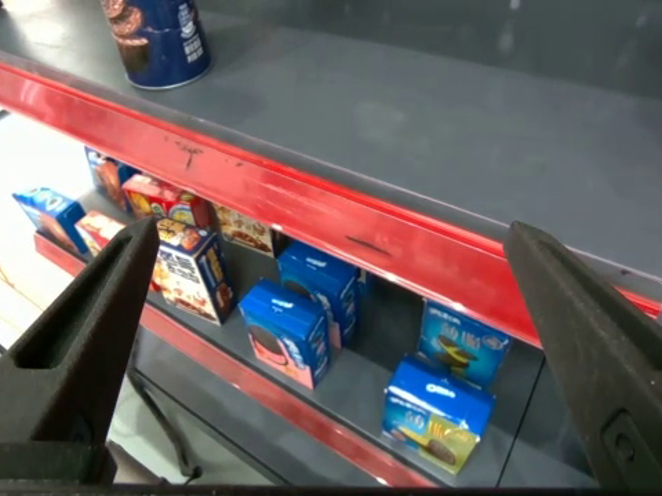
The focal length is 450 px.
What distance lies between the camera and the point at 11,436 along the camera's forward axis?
0.205 ft

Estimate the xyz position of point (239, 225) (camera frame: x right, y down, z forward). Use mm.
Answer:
(-147, -36, 711)

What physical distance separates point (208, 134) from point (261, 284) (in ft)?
0.898

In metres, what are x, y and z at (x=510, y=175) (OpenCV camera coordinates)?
(0.093, -0.038, 0.240)

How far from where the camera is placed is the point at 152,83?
32.6 cm

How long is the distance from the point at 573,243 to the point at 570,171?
0.049m

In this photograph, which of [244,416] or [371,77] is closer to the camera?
[371,77]

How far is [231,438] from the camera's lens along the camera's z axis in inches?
42.18

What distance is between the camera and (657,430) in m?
0.073

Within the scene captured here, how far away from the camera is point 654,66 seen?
0.952 feet

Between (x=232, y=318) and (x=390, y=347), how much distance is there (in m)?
0.233

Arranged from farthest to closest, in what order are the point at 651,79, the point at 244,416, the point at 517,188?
the point at 244,416 → the point at 651,79 → the point at 517,188

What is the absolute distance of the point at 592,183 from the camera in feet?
0.758

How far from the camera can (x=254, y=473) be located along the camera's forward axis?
1.120m

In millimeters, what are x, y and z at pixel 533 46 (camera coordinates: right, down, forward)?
(140, -141, 320)

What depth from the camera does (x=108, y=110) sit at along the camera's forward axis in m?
0.325

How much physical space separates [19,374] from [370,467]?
54.4cm

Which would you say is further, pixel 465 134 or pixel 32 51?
pixel 32 51

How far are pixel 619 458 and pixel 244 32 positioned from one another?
15.36 inches

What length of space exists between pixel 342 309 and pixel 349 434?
0.497 feet

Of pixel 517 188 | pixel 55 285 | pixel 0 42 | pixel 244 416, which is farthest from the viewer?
pixel 55 285

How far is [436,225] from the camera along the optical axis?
0.743 feet

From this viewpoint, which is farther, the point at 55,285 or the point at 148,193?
the point at 55,285
